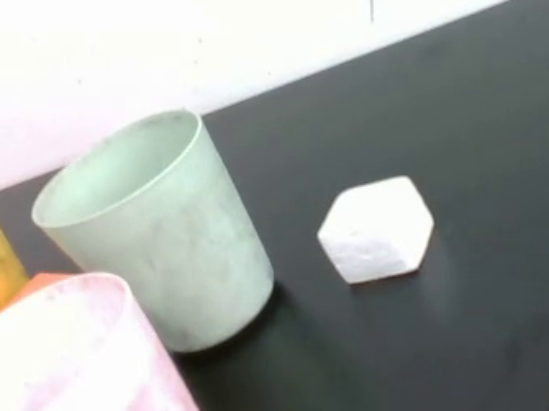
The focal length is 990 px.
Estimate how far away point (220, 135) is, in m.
0.604
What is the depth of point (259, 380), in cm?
38.1
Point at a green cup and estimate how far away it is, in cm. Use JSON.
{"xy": [161, 230], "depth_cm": 38.9}
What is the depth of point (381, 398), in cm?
33.9
